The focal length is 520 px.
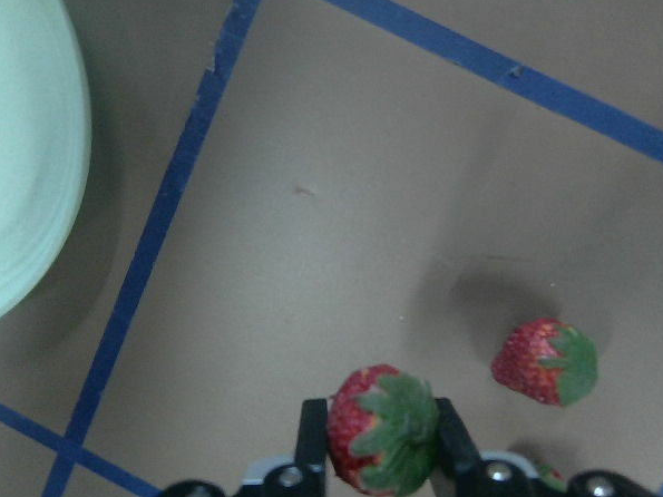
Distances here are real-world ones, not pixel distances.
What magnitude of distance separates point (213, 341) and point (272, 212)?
0.207 feet

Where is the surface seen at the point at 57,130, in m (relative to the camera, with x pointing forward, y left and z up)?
(0.200, 0.106, 0.045)

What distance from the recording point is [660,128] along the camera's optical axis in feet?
0.592

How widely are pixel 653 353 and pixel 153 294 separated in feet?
0.667

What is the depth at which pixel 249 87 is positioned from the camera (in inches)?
7.80

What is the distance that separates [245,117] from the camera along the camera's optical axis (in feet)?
0.659

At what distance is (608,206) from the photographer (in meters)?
0.189

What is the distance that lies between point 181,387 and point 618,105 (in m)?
0.209

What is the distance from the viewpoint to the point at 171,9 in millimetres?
196

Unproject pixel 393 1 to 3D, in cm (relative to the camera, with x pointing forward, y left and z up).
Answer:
(18.4, -2.2, 8.8)

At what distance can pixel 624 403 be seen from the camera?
0.204 m

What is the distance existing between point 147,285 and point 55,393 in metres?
0.074

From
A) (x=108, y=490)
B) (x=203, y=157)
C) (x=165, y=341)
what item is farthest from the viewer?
(x=108, y=490)

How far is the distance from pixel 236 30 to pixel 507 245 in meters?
0.131

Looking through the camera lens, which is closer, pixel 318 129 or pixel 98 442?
pixel 318 129

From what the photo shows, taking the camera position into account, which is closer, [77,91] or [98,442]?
[77,91]

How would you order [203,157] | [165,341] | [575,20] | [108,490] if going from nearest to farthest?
[575,20]
[203,157]
[165,341]
[108,490]

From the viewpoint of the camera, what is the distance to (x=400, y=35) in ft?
0.611

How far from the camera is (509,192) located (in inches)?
7.58

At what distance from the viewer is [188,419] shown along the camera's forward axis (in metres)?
0.234

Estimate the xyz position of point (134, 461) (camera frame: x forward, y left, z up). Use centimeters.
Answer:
(24.4, 9.2, -10.0)
